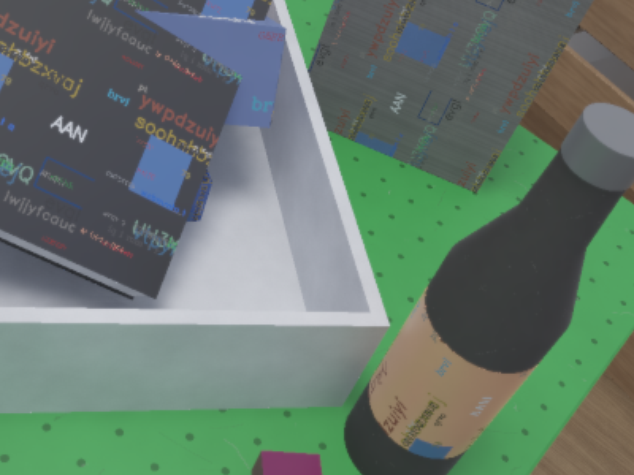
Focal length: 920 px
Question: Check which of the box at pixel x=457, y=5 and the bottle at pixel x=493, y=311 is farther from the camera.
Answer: The box.

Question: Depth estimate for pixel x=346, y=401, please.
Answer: 511 mm.

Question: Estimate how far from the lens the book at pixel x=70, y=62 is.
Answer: 463 mm.

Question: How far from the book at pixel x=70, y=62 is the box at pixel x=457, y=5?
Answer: 249 mm.

